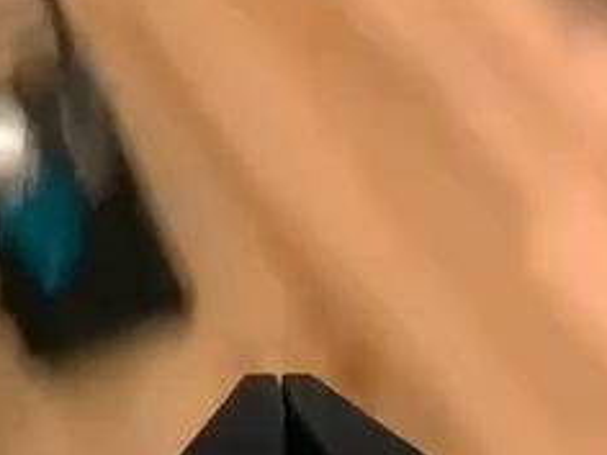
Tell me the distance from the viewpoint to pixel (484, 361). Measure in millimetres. 384 millimetres
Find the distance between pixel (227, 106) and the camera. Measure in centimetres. 43.9 centimetres
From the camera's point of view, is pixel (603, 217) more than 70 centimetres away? No
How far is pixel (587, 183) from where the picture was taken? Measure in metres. 0.423 metres
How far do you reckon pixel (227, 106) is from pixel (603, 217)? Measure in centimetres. 19.2 centimetres
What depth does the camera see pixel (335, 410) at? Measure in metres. 0.094 metres
